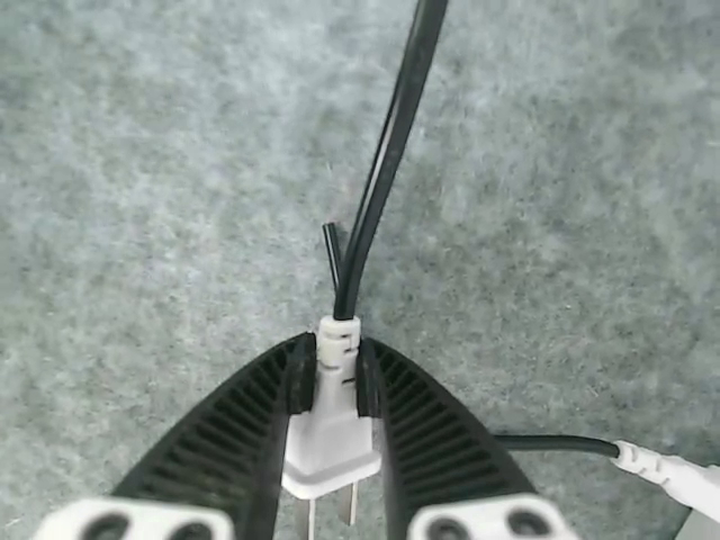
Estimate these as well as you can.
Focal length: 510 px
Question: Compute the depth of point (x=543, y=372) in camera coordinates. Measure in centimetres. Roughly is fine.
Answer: 16 cm

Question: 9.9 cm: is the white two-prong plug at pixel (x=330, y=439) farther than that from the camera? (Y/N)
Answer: Y

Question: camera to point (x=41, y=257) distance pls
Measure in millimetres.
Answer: 141 mm

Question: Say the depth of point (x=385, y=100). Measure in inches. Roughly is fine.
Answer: 5 in

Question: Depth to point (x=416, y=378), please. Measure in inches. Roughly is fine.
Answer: 4 in

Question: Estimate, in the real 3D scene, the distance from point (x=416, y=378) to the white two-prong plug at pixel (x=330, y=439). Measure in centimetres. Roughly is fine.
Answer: 3 cm

